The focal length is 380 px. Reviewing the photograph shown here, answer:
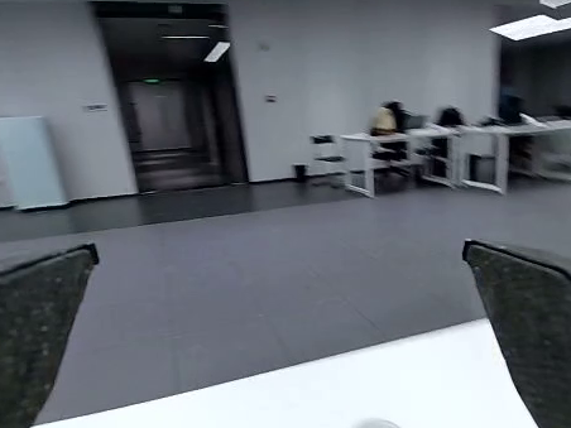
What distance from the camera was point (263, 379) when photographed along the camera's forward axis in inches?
18.32

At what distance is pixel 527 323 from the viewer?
70 mm

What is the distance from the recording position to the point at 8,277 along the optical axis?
0.223 feet

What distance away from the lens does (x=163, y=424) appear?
1.305 ft

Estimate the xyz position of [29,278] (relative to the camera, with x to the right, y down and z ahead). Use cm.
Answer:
(-4.8, 1.2, 7.4)

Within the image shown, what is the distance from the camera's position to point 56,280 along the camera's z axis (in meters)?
0.08

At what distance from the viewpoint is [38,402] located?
0.07 m

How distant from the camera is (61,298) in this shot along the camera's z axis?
3.30 inches

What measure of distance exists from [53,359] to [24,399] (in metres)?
0.01

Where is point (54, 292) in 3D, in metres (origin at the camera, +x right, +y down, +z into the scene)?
(-0.048, 0.017, 0.082)

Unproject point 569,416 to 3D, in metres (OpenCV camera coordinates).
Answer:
(0.047, 0.033, 0.059)

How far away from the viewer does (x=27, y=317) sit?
7.2cm

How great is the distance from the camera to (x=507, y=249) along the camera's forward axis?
0.08m
